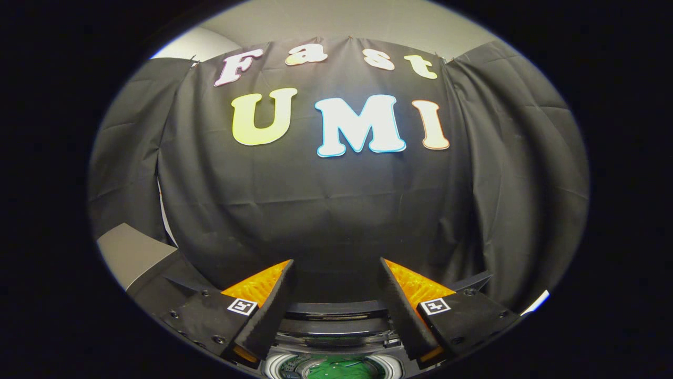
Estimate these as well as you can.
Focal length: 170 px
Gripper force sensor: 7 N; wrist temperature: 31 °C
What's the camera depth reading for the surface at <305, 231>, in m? 0.685 metres
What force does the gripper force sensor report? 7 N
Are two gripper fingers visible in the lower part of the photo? Yes, two are visible.
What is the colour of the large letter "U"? The letter "U" is yellow-green.
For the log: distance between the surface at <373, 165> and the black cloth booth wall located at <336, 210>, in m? 0.256 metres
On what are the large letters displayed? The large letters are on a dark cloth backdrop.
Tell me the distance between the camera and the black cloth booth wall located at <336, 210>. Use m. 0.681 metres
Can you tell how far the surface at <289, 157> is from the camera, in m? 0.658 metres
